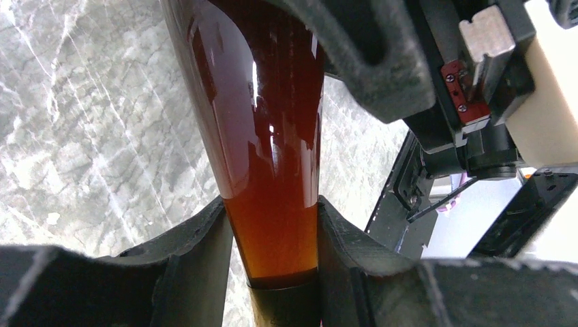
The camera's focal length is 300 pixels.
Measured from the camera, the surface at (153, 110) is 9.5 inches away.
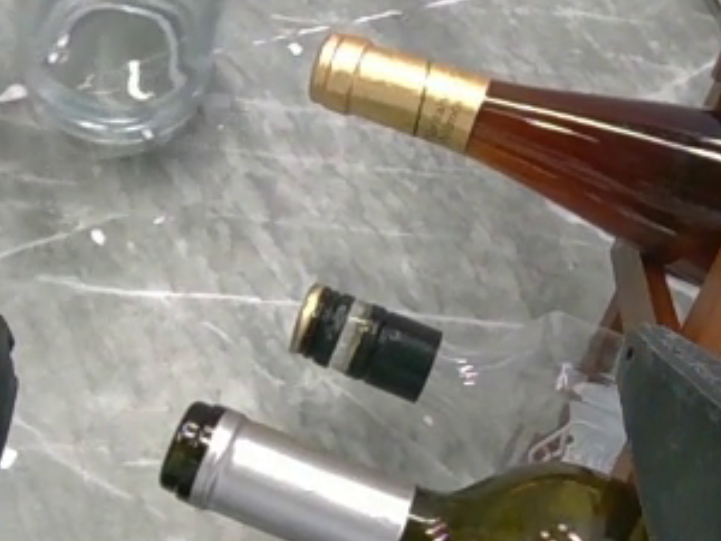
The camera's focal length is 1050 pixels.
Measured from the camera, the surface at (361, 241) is 19.6 inches away.
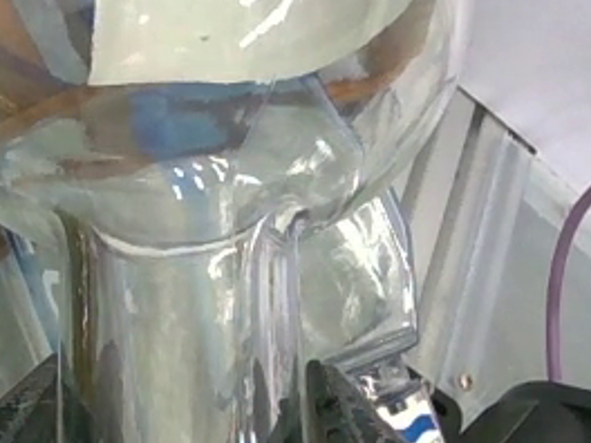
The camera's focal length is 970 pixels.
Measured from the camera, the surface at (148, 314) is 4.8 inches away.
